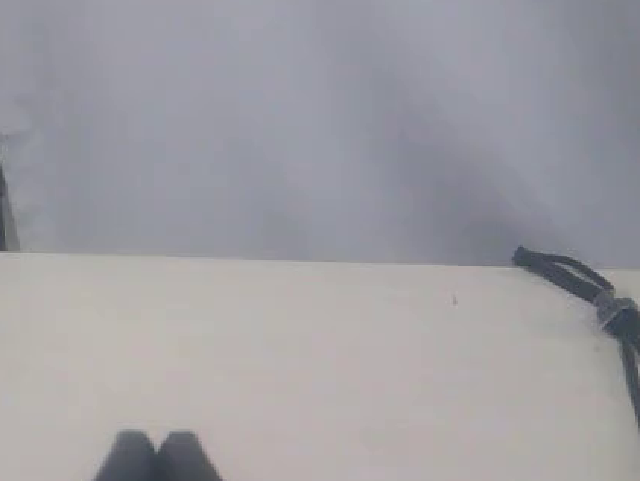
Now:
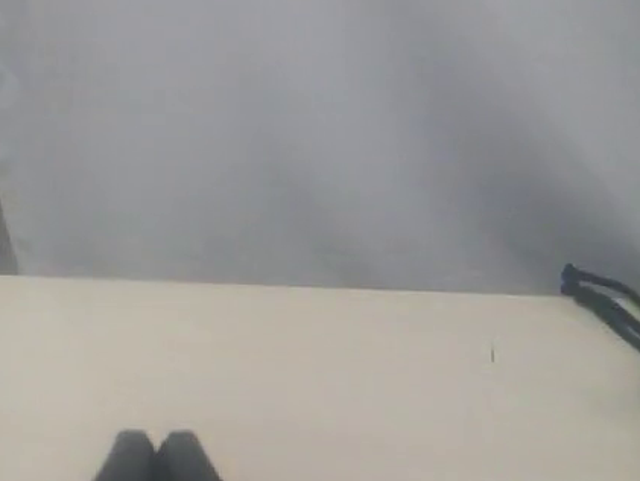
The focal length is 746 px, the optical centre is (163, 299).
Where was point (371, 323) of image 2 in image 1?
[347, 284]
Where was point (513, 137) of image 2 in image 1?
[464, 147]
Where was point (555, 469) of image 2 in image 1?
[509, 366]
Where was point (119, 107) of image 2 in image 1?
[125, 132]
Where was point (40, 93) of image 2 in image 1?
[58, 123]
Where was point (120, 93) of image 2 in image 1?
[127, 120]
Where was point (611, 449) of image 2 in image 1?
[560, 355]
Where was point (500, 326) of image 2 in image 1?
[461, 285]
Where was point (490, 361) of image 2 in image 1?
[451, 305]
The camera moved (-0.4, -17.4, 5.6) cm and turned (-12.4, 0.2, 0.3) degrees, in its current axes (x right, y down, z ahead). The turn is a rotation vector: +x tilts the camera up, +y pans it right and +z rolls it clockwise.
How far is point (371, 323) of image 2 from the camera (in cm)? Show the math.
Match in image 1: (347, 284)
Lens distortion: small
Corrected for the turn = (347, 284) rotated by (12.4, -0.2, -0.3) degrees = (349, 118)
Parallax in y = 118 − 323 = -205 px
Pixels from centre = 118 − 299 = -181 px
Depth = (focal length × move down − pixels from centre × move ahead) / parallax = (746 × (-17.4) − (-181) × 5.6) / (-205) = (-12980.4 − (-1013.6)) / (-205) = -11966.8 / (-205) = 58.4 cm
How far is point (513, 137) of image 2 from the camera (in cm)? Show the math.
Match in image 1: (464, 147)
Lens distortion: small
Corrected for the turn = (464, 147) rotated by (12.4, -0.2, -0.3) degrees = (481, -33)
Parallax in y = -33 − 137 = -170 px
Pixels from centre = -33 − 299 = -332 px
Depth = (focal length × move down − pixels from centre × move ahead) / parallax = (746 × (-17.4) − (-332) × 5.6) / (-170) = (-12980.4 − (-1859.2)) / (-170) = -11121.2 / (-170) = 65.4 cm
